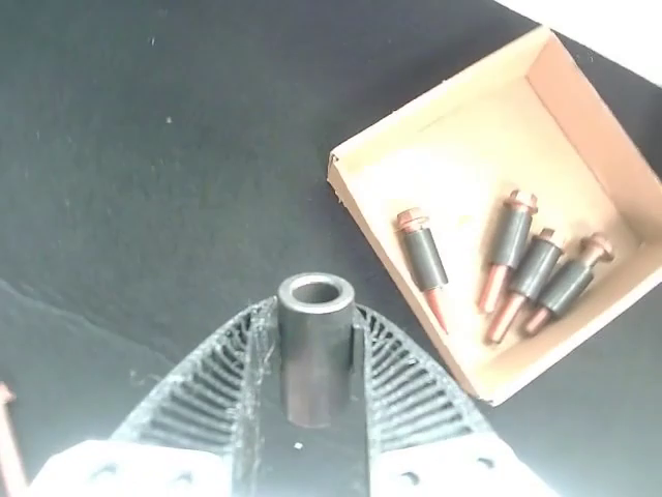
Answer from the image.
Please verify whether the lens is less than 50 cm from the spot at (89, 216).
yes
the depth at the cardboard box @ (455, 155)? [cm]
30.3 cm
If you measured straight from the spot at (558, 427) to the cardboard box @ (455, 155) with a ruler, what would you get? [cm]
17.6 cm
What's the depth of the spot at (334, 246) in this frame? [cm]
29.4 cm
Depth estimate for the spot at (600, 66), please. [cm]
32.9 cm
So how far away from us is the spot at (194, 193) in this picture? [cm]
29.6 cm
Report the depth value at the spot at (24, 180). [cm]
29.1 cm
